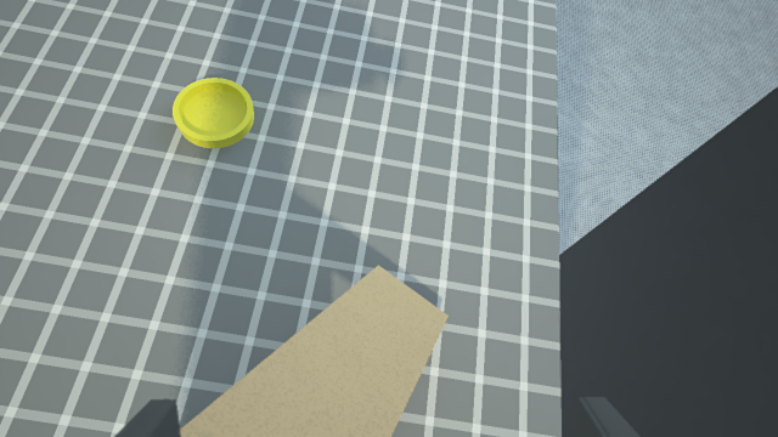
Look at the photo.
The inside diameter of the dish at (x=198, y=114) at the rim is 2.0 inches.
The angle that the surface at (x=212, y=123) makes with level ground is 0°.
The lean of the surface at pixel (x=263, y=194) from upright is 90°.
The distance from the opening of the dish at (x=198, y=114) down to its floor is 0.3 inches.
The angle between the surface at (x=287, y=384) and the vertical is 42°.
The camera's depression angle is 64°.
